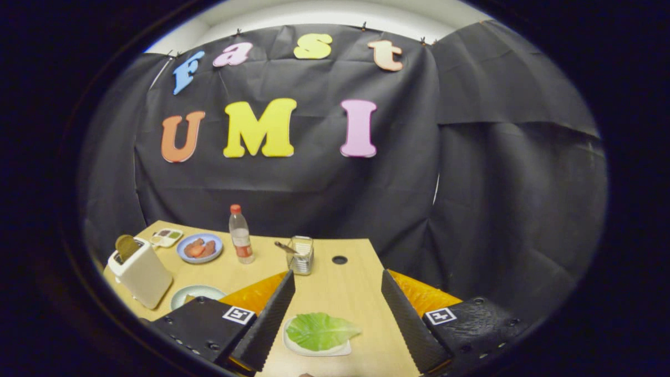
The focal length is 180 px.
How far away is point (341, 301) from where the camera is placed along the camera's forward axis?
1.198 ft

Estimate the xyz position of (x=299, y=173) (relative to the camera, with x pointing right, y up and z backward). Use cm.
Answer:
(-16.0, 7.6, -78.9)

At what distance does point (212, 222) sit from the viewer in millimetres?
760

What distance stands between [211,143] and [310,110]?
1.730ft

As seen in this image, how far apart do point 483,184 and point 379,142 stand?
50.1 cm

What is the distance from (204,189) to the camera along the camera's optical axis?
2.402 feet

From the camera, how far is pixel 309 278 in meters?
0.46

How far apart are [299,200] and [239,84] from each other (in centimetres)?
76.5

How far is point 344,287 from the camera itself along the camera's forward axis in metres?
0.42

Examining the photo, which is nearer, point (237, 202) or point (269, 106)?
point (269, 106)

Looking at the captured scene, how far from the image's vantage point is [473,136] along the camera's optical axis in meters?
0.53

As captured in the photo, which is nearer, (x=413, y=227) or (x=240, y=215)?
(x=240, y=215)

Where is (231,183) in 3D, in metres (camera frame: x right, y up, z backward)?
(-0.501, 0.032, -0.755)

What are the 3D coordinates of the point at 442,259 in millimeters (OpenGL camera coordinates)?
(490, -369, -644)

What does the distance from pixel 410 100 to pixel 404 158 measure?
354mm

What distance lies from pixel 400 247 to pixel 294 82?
1103mm

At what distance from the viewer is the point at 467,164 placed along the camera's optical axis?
577 mm

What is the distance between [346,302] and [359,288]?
0.07 meters

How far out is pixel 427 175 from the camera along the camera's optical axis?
2.550 feet

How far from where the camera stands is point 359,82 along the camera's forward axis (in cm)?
71.0

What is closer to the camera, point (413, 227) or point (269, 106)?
point (269, 106)
